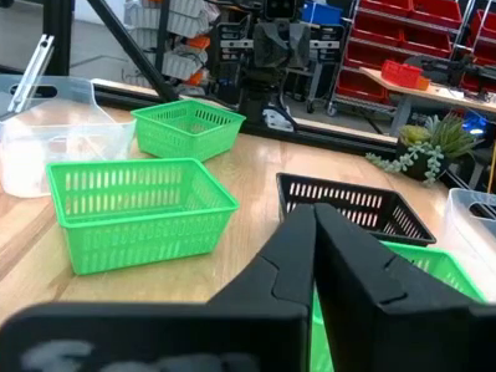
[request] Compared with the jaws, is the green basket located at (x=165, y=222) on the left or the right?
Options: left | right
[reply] left
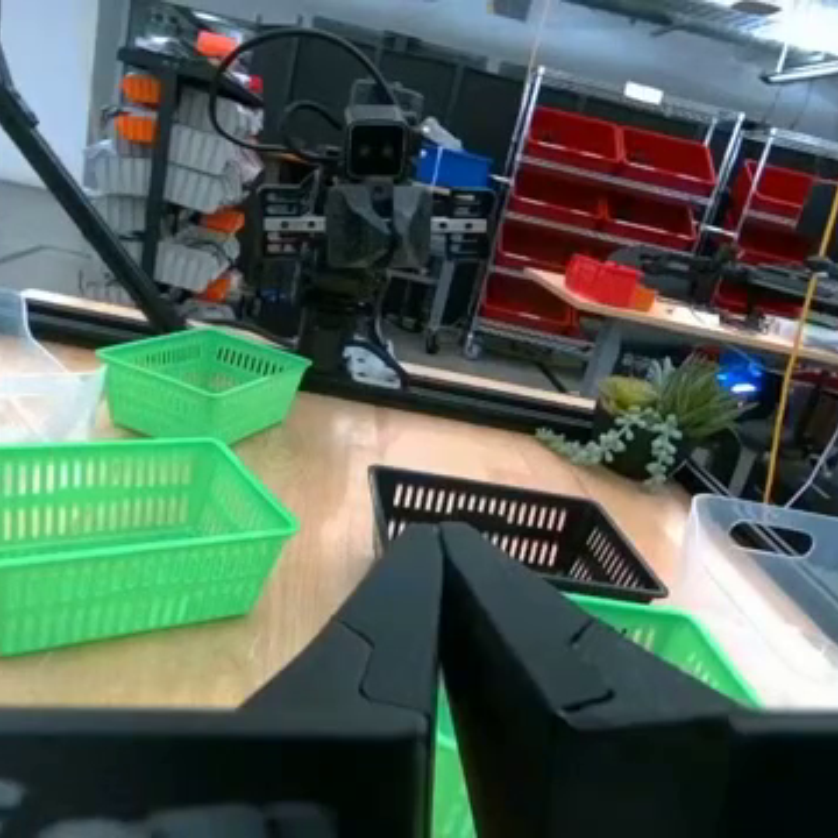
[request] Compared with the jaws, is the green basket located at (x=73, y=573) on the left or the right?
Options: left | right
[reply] left
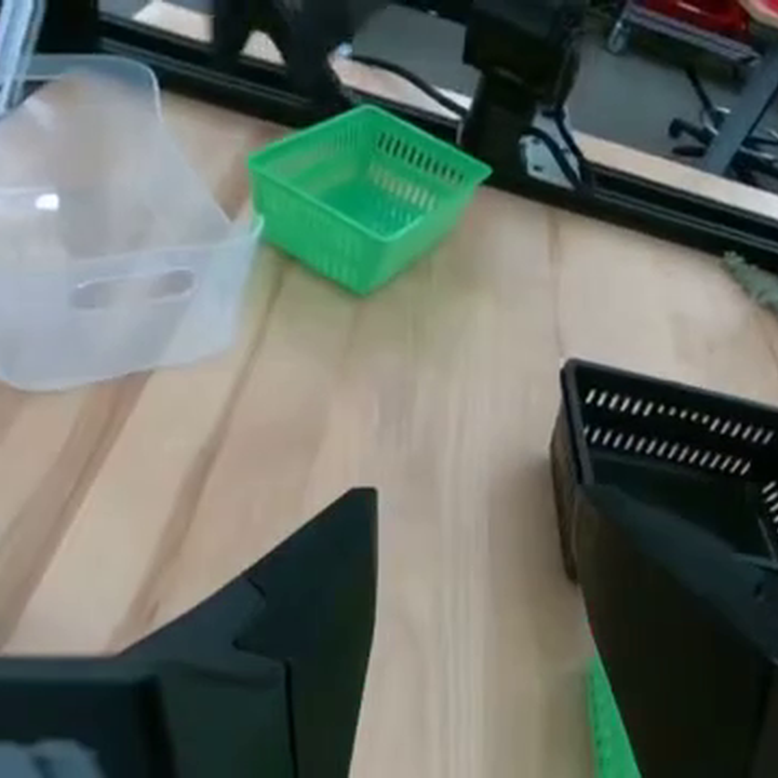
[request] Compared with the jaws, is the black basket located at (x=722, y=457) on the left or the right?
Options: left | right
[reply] right
